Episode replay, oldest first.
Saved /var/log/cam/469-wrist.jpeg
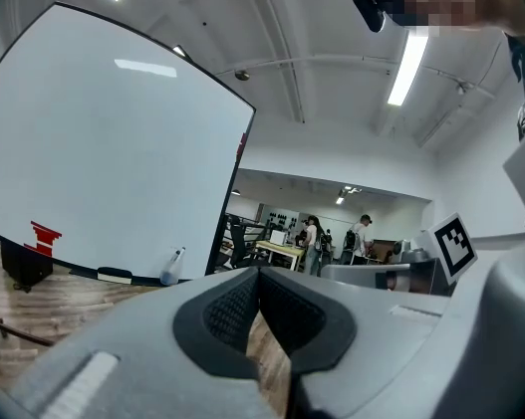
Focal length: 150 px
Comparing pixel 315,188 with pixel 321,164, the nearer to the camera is pixel 321,164.
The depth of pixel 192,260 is 58 cm.
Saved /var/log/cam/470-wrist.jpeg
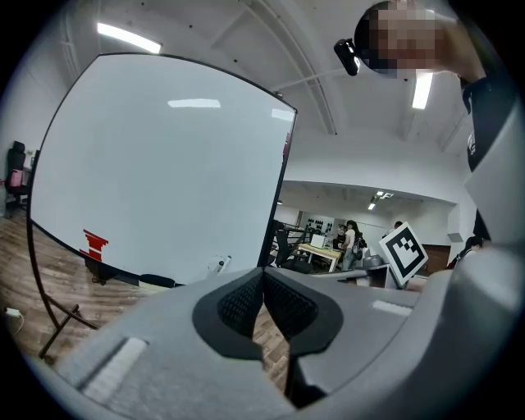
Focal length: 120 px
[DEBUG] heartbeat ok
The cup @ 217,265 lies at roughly 40 cm from the camera.
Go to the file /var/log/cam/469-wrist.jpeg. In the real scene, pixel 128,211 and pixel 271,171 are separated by 287 cm, point to point.
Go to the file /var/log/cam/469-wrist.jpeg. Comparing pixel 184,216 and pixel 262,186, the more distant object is pixel 262,186.
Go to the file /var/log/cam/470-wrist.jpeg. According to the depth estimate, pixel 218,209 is 41 cm from the camera.
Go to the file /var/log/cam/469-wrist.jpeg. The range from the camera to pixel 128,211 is 40 cm.
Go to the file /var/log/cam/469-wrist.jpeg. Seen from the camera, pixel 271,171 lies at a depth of 308 cm.
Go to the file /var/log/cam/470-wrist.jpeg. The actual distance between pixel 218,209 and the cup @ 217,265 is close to 20 cm.
